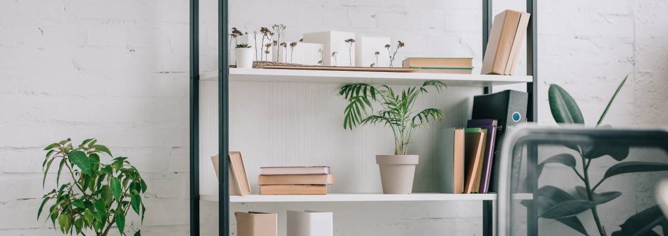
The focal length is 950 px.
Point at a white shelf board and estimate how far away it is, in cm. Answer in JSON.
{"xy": [365, 78], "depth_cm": 292.5}
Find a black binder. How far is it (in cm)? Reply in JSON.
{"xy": [505, 118], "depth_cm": 294.9}
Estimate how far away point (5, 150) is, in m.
2.907
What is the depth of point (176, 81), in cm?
302.9
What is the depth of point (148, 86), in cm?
301.2
